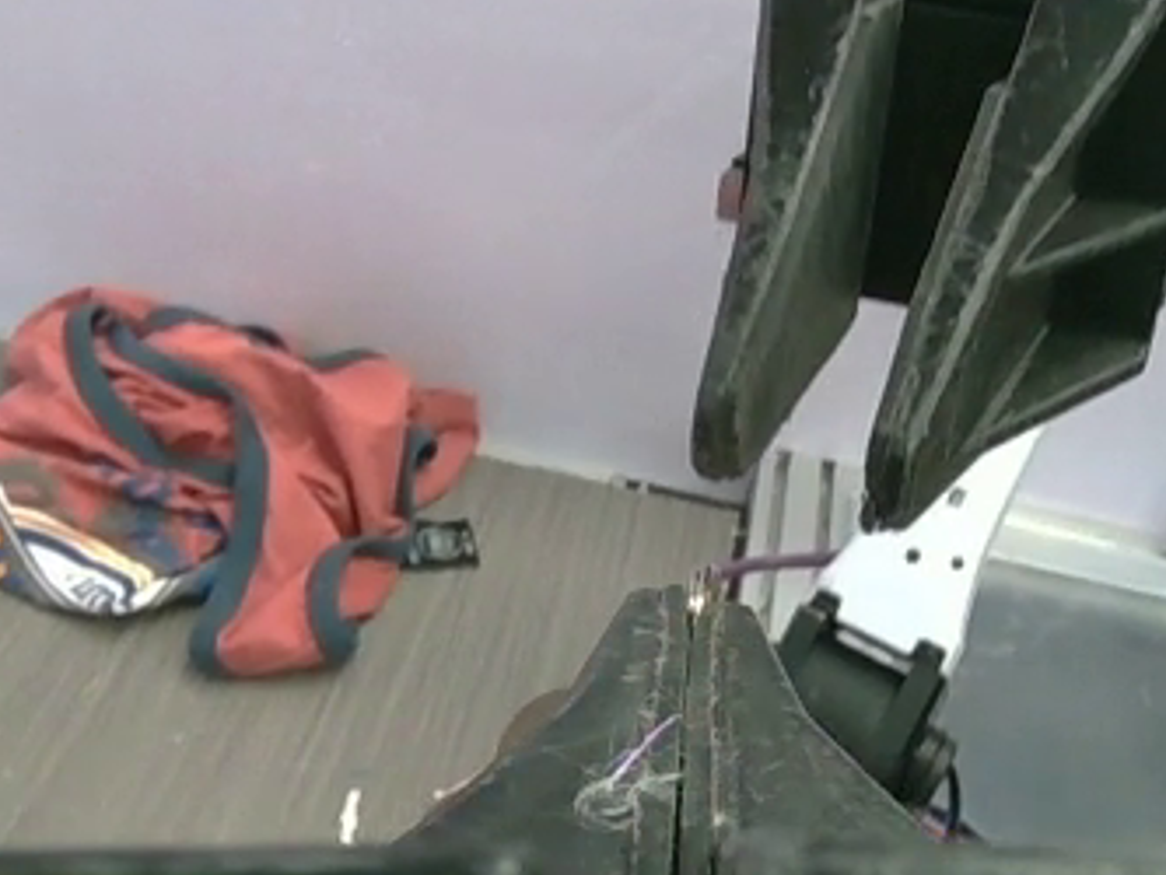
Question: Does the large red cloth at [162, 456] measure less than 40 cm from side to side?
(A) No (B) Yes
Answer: (B)

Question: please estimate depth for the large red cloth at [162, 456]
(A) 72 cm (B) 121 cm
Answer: (A)

